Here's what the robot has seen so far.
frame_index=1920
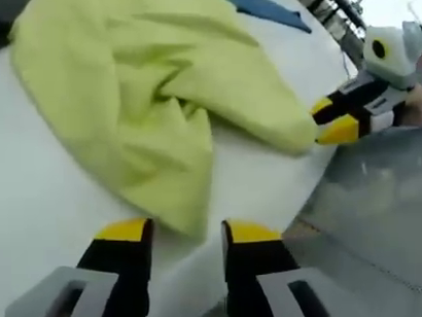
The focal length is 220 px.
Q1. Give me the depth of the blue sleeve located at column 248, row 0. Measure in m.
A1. 0.338 m.

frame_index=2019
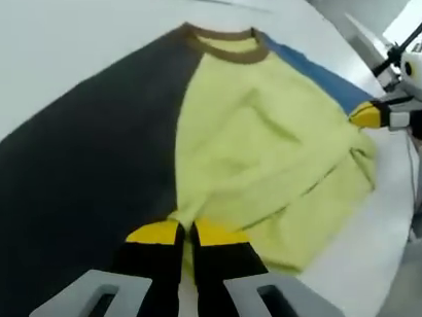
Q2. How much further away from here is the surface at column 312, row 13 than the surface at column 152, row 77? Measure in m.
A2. 0.423 m.

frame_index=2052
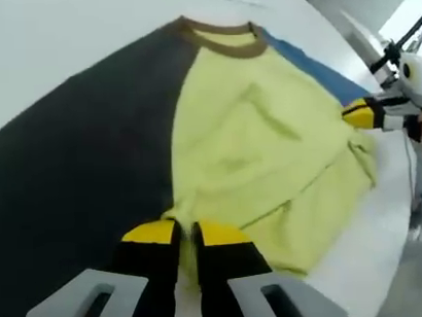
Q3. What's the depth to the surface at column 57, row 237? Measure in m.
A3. 0.093 m.

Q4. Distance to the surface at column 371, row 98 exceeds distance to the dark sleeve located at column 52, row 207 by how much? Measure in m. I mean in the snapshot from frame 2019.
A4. 0.332 m.

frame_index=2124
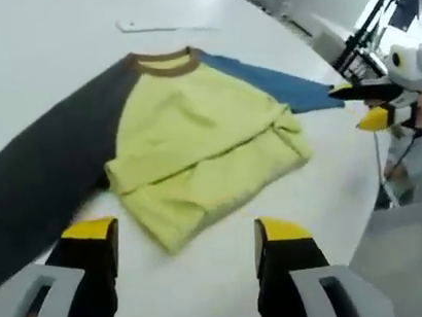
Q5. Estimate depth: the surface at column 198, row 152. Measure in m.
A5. 0.247 m.

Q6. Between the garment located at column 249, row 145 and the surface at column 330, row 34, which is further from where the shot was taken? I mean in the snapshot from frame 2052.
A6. The surface at column 330, row 34.

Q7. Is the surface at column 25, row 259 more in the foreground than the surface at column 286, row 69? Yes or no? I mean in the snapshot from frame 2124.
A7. Yes.

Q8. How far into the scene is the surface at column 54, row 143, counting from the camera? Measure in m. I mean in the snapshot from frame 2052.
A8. 0.112 m.

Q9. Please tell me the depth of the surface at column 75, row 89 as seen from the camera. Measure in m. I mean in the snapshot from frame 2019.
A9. 0.142 m.

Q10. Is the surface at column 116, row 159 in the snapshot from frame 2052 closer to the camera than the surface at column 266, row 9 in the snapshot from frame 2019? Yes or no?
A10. Yes.

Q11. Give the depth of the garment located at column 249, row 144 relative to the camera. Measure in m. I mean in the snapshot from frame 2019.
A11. 0.184 m.

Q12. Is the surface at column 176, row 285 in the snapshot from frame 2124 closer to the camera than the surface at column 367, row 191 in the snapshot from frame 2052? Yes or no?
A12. Yes.

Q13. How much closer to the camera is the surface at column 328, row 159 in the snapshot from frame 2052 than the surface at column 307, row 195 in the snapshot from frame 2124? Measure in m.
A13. 0.083 m.

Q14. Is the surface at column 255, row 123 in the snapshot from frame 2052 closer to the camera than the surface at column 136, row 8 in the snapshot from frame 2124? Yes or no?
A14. Yes.

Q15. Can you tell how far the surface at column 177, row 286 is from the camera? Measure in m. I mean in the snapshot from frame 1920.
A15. 0.122 m.

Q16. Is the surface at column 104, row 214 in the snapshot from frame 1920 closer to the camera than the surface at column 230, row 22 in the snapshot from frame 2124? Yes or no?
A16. Yes.

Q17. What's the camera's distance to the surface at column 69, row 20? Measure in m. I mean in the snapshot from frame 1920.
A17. 0.130 m.

